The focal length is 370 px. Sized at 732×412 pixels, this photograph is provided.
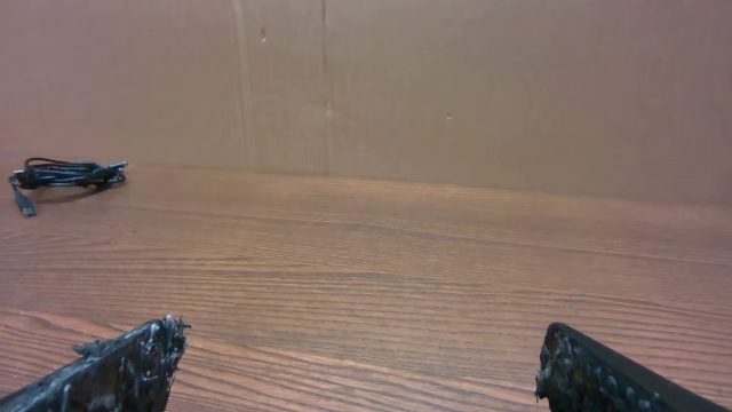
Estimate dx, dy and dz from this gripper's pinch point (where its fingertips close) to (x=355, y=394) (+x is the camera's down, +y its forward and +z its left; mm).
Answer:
(106, 179, 5)

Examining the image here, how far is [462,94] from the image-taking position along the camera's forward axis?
1.800ft

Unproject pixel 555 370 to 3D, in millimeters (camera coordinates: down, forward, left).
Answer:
(40, 90, -47)

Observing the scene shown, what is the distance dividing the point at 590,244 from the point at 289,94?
479 mm

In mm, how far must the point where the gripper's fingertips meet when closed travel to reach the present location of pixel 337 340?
240

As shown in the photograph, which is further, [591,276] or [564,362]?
[591,276]

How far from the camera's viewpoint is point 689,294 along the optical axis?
37.0 centimetres

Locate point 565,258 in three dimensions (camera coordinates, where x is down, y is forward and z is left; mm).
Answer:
(62, 426, -234)

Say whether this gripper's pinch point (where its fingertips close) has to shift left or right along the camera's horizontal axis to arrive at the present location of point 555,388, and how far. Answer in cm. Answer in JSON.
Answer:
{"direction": "right", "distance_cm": 4.7}

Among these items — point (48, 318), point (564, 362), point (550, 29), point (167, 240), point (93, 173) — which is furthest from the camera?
point (93, 173)

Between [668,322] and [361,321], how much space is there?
281 mm

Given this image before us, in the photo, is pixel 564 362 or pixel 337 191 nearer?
pixel 564 362

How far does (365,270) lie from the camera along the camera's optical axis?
0.41 meters

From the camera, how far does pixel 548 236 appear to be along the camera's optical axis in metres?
0.47

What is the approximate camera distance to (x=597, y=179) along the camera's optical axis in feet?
1.83

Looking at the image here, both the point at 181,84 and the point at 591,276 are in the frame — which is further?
the point at 181,84

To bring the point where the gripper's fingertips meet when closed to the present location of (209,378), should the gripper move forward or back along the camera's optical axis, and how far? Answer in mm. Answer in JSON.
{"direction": "forward", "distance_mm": 191}

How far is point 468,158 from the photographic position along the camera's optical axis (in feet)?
1.92

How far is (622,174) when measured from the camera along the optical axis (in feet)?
1.81

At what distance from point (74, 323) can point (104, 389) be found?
1.155ft

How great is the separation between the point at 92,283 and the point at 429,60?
0.51 metres

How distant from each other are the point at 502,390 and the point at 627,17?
0.49 m

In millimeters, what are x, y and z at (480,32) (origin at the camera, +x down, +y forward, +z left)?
(-238, 511, -164)

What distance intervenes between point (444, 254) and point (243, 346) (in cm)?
23.9

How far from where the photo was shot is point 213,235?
0.47 m

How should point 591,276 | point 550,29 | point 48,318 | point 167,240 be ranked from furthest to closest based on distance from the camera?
point 550,29, point 167,240, point 591,276, point 48,318

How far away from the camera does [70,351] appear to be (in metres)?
0.31
